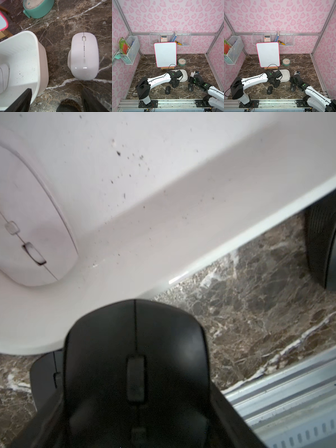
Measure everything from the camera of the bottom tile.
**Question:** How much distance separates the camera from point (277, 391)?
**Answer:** Roughly 24.1 centimeters.

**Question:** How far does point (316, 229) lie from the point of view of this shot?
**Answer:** Roughly 17.6 centimeters from the viewpoint.

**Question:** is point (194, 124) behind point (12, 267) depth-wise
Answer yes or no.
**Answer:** yes

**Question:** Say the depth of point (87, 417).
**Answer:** Depth: 6.3 centimeters.

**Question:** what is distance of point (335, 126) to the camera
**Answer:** Its depth is about 11.1 centimeters.

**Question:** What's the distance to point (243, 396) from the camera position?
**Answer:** Depth: 23.2 centimeters.

